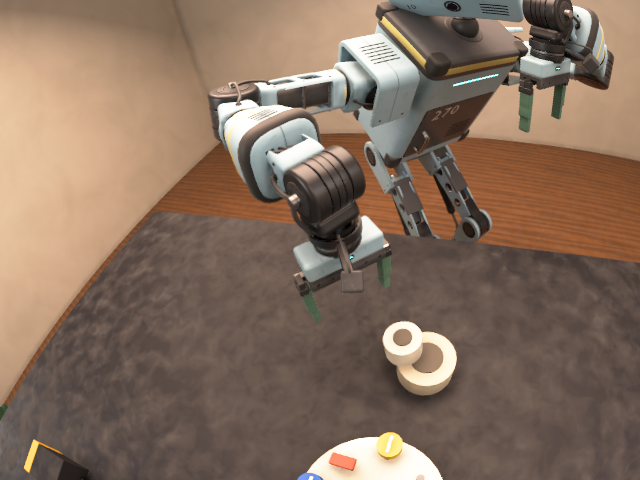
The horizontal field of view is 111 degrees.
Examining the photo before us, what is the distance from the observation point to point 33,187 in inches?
63.37

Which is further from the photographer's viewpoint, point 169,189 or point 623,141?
point 169,189

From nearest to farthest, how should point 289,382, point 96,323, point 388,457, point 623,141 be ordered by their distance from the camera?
point 388,457 < point 289,382 < point 96,323 < point 623,141

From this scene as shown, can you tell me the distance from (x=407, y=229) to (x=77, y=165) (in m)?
2.280

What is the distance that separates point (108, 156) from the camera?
2.162 metres

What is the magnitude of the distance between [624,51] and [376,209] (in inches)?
89.96

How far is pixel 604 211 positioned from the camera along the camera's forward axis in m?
1.552

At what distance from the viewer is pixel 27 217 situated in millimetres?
1593

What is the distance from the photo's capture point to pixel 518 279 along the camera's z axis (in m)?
0.586

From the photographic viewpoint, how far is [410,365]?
47.5cm

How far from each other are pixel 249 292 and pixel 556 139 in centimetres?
266.7

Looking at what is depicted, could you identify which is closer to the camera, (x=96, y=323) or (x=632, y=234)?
(x=96, y=323)

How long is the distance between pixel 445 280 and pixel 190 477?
1.993 ft

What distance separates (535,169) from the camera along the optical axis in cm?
198.3

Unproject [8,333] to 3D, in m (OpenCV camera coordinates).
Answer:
(-2.113, 0.634, 1.456)

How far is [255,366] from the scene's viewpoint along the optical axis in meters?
0.577

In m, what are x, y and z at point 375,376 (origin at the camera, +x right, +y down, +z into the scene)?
(0.094, 0.231, 0.519)

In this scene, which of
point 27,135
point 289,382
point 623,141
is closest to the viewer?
point 289,382

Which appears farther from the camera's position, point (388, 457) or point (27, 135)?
point (27, 135)

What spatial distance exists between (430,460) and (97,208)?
8.637ft

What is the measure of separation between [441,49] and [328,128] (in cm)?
239.5

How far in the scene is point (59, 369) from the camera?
0.634 m

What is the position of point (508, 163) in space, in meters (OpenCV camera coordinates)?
(1.376, -0.558, 2.091)
